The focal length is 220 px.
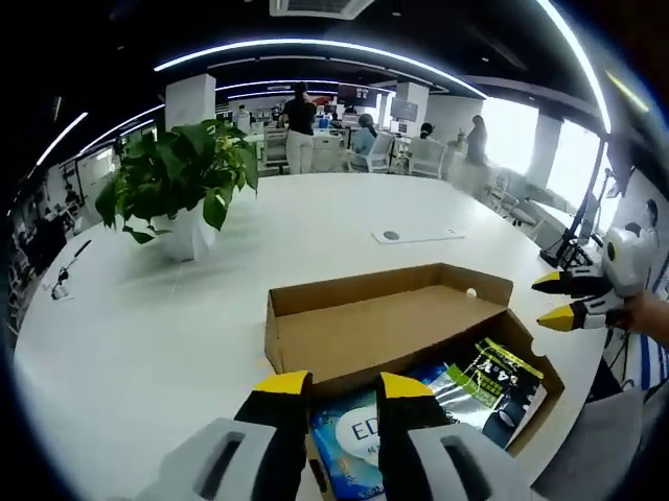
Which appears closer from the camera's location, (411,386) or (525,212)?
(411,386)

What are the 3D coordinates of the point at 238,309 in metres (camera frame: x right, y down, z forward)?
(-0.170, 0.060, 0.322)

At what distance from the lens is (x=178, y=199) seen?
0.928 ft

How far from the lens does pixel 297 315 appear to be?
29.5 centimetres

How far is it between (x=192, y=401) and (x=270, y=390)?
8.93 inches

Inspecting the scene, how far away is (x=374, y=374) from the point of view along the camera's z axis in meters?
0.191

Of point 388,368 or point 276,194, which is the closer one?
point 388,368

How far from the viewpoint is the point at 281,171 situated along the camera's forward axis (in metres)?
2.736

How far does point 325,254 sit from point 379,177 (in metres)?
0.678

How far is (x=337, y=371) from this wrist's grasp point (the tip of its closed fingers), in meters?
0.065

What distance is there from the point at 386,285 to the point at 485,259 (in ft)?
1.152

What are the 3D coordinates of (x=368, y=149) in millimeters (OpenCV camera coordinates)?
(282, -1449, 2310)

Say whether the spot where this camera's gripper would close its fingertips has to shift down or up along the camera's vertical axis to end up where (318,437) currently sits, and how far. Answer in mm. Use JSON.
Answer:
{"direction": "down", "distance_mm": 109}

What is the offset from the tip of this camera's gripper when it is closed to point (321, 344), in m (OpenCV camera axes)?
(-0.022, 0.027, 0.099)

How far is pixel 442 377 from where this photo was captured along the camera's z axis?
0.209 m

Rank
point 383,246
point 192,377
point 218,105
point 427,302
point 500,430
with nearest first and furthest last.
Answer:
point 500,430 < point 192,377 < point 427,302 < point 383,246 < point 218,105

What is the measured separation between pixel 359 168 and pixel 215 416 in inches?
108.68

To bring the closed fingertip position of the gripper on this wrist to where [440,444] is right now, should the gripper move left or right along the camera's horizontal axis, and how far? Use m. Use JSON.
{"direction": "right", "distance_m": 0.030}

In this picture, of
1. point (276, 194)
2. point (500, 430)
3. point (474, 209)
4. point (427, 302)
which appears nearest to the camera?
point (500, 430)

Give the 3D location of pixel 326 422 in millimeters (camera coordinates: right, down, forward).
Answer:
(-18, 151, 183)

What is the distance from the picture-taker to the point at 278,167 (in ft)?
8.719

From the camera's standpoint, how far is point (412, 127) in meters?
3.148

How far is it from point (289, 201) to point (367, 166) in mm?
2082

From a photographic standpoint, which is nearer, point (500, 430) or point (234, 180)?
point (500, 430)

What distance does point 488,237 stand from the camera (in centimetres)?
61.2

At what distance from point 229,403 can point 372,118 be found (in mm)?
2981

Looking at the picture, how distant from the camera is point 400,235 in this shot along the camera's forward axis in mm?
543
